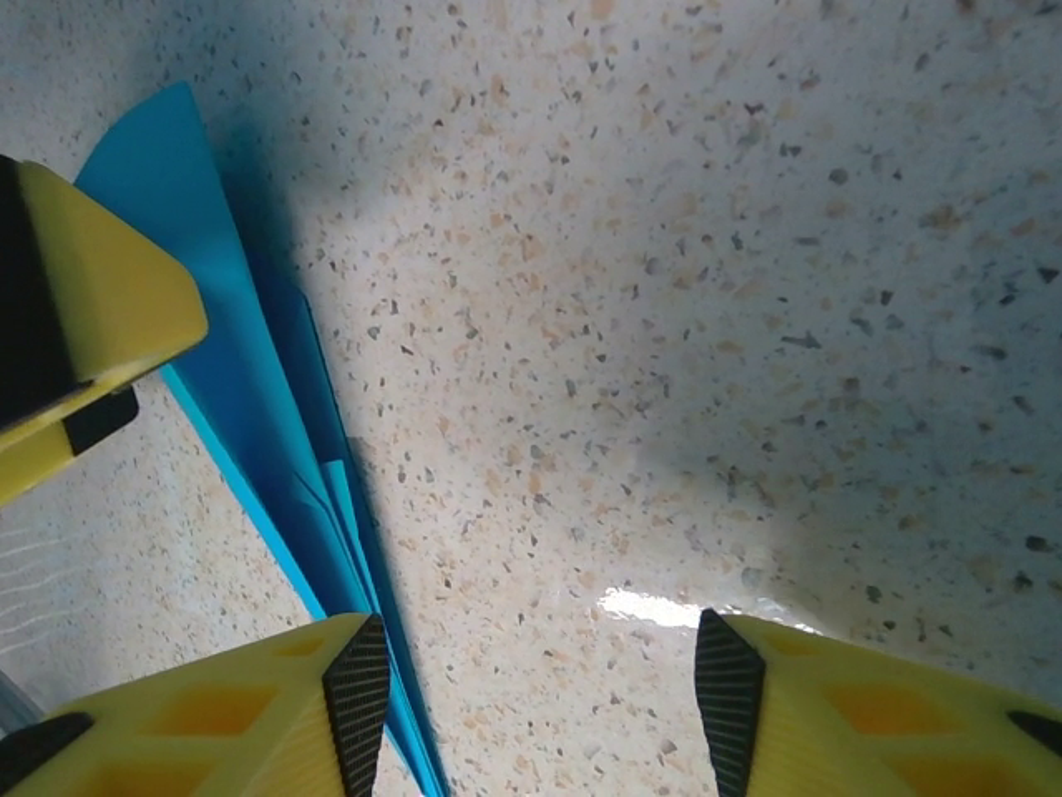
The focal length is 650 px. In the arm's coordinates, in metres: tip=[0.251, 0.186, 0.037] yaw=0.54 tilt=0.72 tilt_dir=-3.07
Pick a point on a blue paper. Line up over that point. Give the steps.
Blue paper: pixel (253, 389)
Going straight down, the gripper lands at: (647, 575)
Error right in the image ≈ -0.099 m
Error up in the image ≈ 0.028 m
Image right, in the arm's axes = (cos(yaw), sin(yaw)) = (cos(0.54), sin(0.54)) = (0.858, 0.514)
Image up, in the arm's axes = (-sin(yaw), cos(yaw)) = (-0.514, 0.858)
Move = error right × image right + error up × image up = -0.099 × (0.858, 0.514) + 0.028 × (-0.514, 0.858) = (-0.099, -0.027) m
New position = tip + move = (0.251, 0.186) + (-0.099, -0.027) = (0.152, 0.159) m
Length of the move = √((-0.099)² + (-0.027)²) = 0.103 m
Lined up to begin with (within 0.02 m)? 0.103 ≥ 0.02, so no
